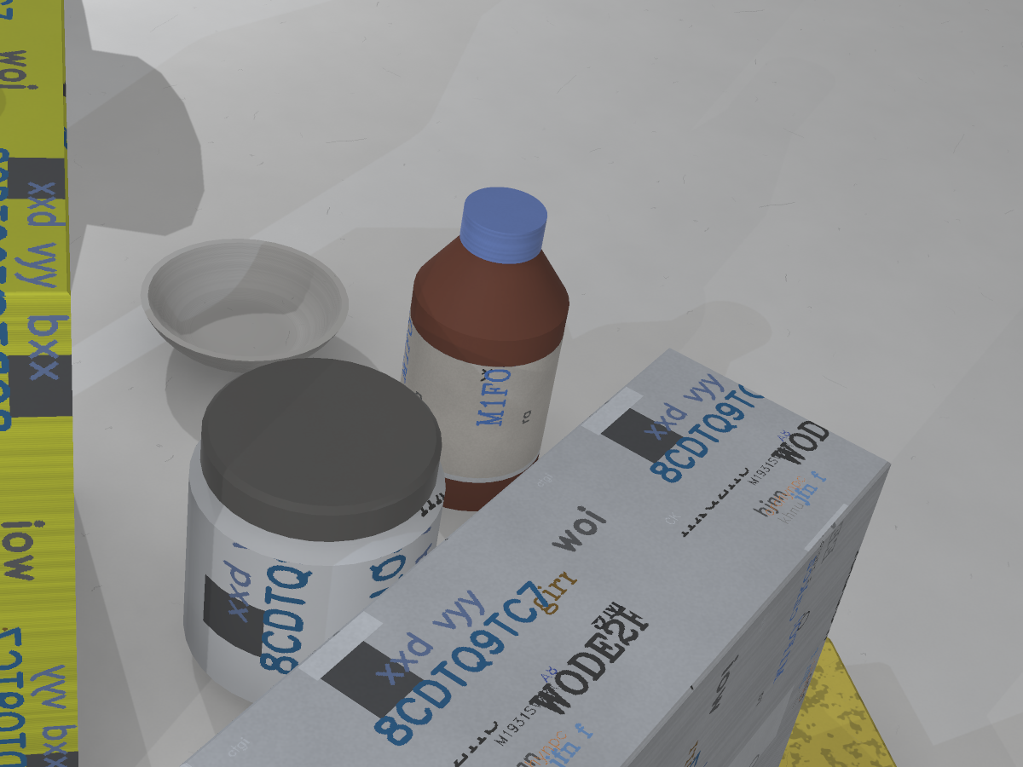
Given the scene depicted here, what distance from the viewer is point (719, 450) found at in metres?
0.376

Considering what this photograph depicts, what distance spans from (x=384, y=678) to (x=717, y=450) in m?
0.101

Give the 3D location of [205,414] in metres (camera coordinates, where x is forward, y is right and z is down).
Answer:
(0.549, -0.097, 0.010)

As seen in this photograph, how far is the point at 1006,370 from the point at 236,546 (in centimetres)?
41.1

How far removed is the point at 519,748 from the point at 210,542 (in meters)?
0.258

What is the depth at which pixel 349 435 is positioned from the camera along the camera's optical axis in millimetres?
549

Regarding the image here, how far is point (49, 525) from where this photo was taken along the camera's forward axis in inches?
17.72

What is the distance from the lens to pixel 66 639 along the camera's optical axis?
18.81 inches

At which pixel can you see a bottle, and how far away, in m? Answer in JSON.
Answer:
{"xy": [488, 343], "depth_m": 0.618}

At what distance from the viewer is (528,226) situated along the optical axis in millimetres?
611

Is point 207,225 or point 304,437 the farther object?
point 207,225

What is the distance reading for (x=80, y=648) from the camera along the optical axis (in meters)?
0.588

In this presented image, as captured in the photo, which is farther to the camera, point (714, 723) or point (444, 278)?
point (444, 278)

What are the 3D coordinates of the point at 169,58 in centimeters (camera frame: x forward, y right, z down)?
(90.8, -17.9, -17.0)

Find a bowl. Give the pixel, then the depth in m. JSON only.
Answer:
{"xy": [244, 302], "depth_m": 0.745}

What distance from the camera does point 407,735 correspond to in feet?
0.991

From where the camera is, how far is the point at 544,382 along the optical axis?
2.112ft

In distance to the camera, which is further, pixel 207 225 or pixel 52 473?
pixel 207 225

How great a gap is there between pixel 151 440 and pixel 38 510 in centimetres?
22.9
